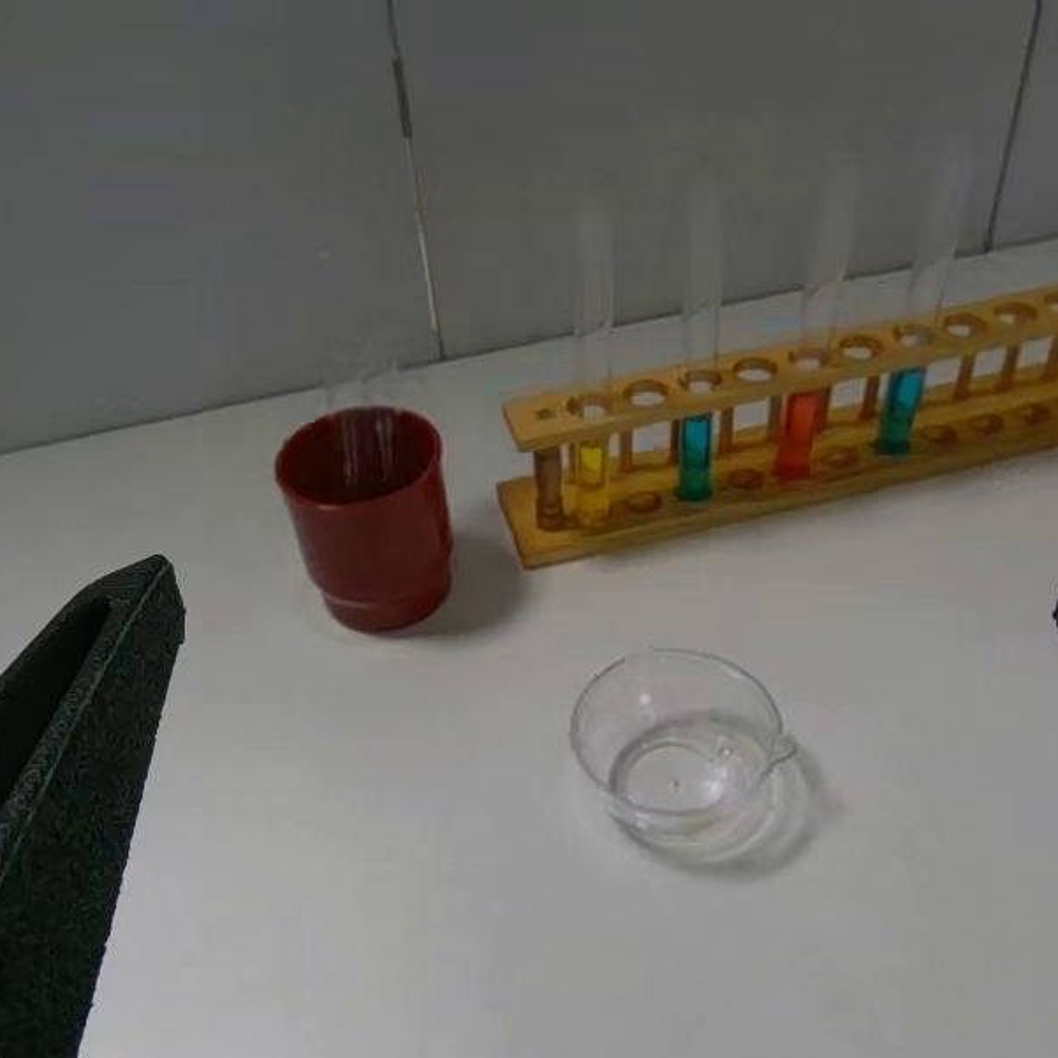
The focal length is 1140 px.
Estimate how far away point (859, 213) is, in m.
0.761
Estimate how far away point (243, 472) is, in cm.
67.1
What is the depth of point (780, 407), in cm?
61.2
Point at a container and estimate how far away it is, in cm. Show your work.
Location: (687, 756)
Opposite edges: (634, 655), (742, 854)
Span in pixels = sqrt((742 - 634)**2 + (854 - 655)**2) = 226 px
Physical span ~ 10.6 cm
Depth = focal length * physical span / span in pixels = 1140 * 10.6 / 226 = 53.5 cm
